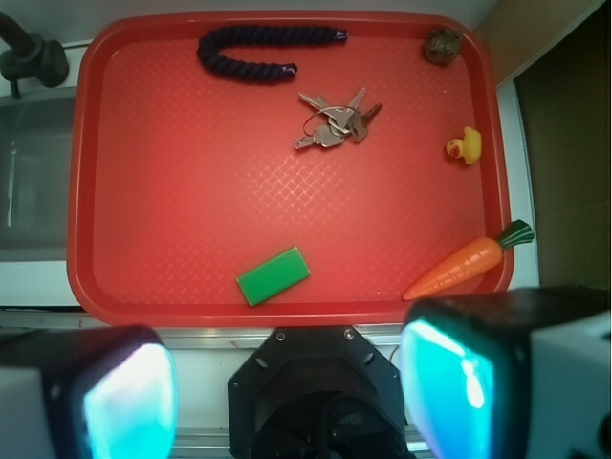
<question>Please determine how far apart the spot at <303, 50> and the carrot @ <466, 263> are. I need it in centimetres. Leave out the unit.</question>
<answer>26.0</answer>
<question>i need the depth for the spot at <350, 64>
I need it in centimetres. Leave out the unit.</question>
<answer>31.4</answer>
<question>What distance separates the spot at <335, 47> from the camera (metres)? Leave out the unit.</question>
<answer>0.315</answer>
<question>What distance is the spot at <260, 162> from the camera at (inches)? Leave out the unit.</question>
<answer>12.0</answer>
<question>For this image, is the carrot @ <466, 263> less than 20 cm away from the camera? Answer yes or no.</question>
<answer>no</answer>
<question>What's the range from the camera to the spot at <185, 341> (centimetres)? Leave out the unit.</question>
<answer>29.5</answer>
